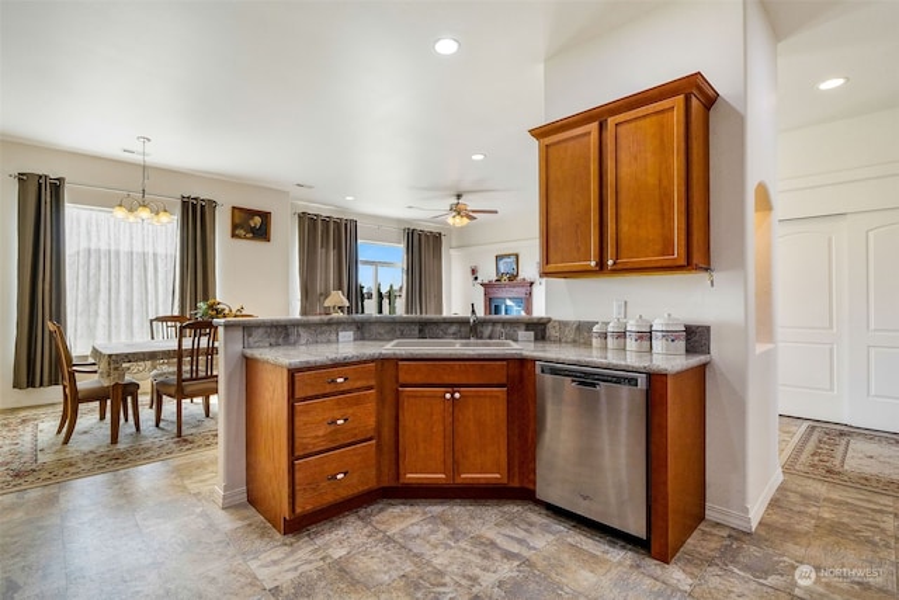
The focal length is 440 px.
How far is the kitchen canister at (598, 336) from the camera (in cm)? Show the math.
Endpoints: (599, 321), (598, 348)
Physical span ≈ 16.3 cm
Span in the image = √((599 − 598)² + (348 − 321)²) = 27 px
Depth = focal length × physical span / span in the image = 440 × 16.3 / 27 = 265.6 cm
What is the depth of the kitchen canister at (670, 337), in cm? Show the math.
Endpoints: (668, 313), (668, 355)
Physical span ≈ 21.9 cm
Span in the image = 355 − 313 = 42 px
Depth = focal length × physical span / span in the image = 440 × 21.9 / 42 = 229.4 cm
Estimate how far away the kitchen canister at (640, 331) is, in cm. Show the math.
Endpoints: (640, 315), (639, 352)
Physical span ≈ 20.5 cm
Span in the image = √((640 − 639)² + (352 − 315)²) = 37 px
Depth = focal length × physical span / span in the image = 440 × 20.5 / 37 = 243.8 cm
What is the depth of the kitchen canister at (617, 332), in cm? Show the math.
Endpoints: (616, 318), (616, 349)
Physical span ≈ 18.2 cm
Span in the image = 349 − 318 = 31 px
Depth = focal length × physical span / span in the image = 440 × 18.2 / 31 = 258.3 cm
